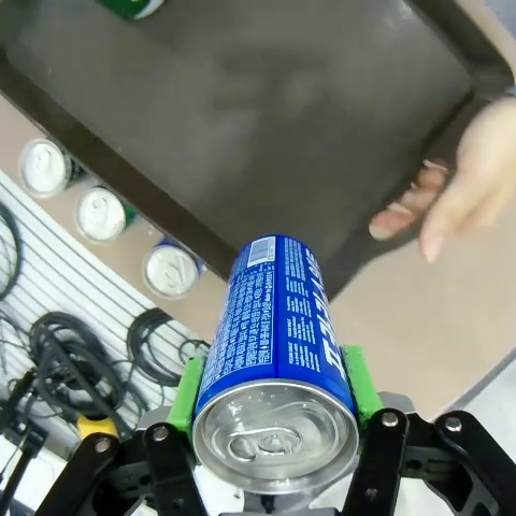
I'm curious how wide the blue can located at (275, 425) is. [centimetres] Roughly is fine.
4
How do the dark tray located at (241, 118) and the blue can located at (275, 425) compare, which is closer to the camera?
blue can
